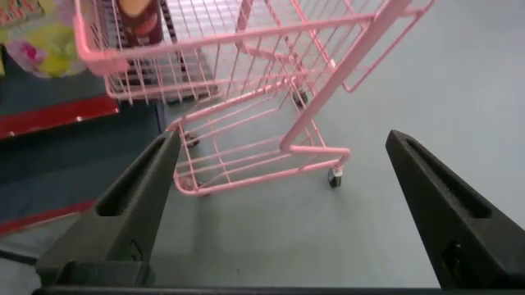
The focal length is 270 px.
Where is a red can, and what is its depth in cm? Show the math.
Location: (141, 15)
Endpoints: (122, 23), (161, 20)
Span in the image = √((161 − 122)² + (23 − 20)²) = 39 px
True span ≈ 6.0 cm
Distance = focal length × true span / span in the image = 270 × 6.0 / 39 = 41.5 cm
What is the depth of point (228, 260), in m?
0.907
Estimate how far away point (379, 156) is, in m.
1.105
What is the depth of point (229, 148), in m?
1.033
